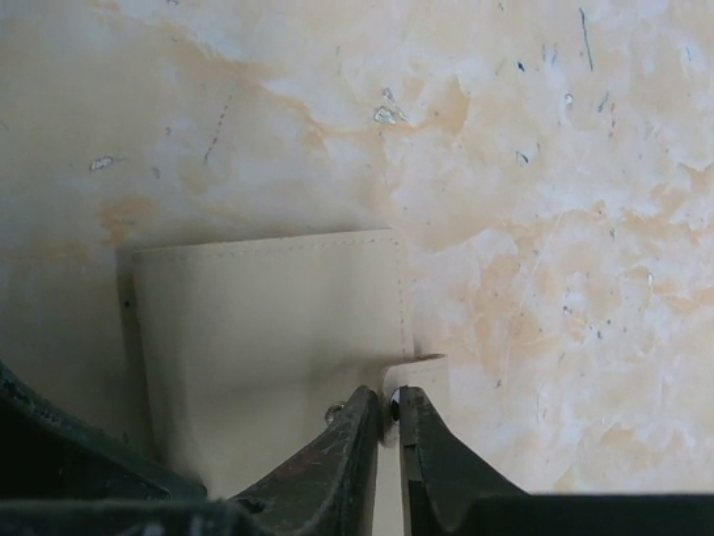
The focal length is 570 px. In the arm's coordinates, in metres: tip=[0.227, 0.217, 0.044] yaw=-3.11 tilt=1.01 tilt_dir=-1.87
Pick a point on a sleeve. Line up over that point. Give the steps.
Sleeve: pixel (257, 341)
Going straight down, the gripper lands at: (342, 388)
Error right in the picture ≈ -0.032 m
Error up in the picture ≈ 0.014 m
Picture right, in the arm's axes = (cos(yaw), sin(yaw)) = (cos(-3.11), sin(-3.11)) = (-1.000, -0.032)
Picture up, in the arm's axes = (-sin(yaw), cos(yaw)) = (0.032, -1.000)
Move = error right × picture right + error up × picture up = -0.032 × (-1.000, -0.032) + 0.014 × (0.032, -1.000) = (0.032, -0.013) m
Goal = tip + move = (0.227, 0.217) + (0.032, -0.013) = (0.259, 0.204) m
Length of the move = √(0.032² + (-0.013)²) = 0.035 m
Already lined up (within 0.02 m)? 0.035 ≥ 0.02, so no
